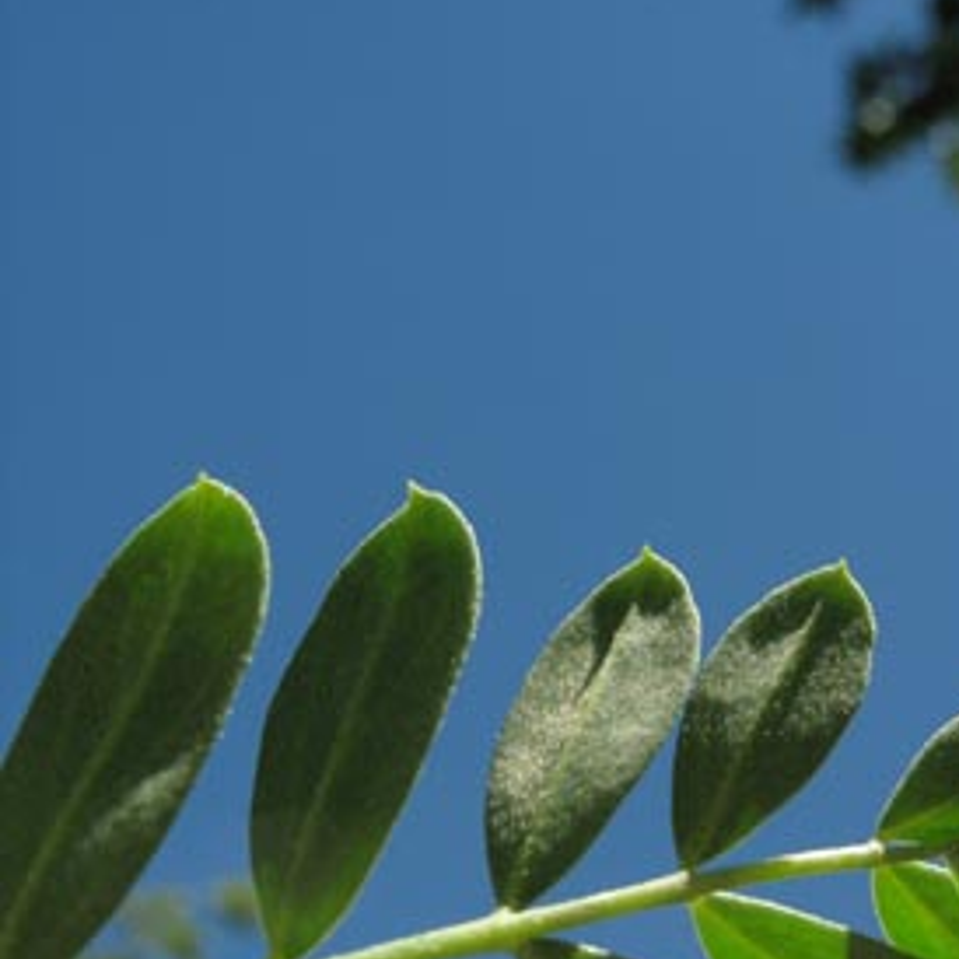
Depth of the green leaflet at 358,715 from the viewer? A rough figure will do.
11 cm
